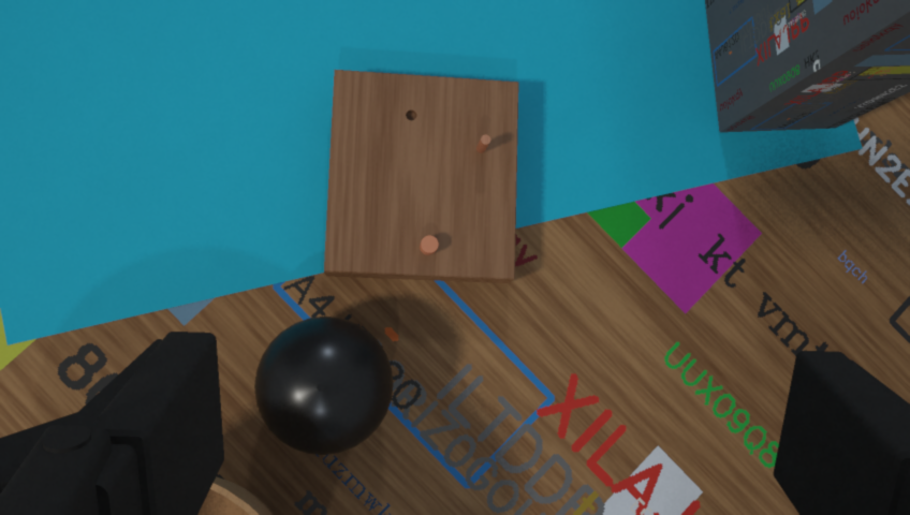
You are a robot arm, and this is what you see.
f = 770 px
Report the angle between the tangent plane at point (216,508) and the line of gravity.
90°
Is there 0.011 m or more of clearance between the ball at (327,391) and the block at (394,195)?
yes
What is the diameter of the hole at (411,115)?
0.005 m
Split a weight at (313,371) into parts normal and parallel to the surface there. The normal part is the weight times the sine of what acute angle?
78°
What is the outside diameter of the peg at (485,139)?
0.004 m
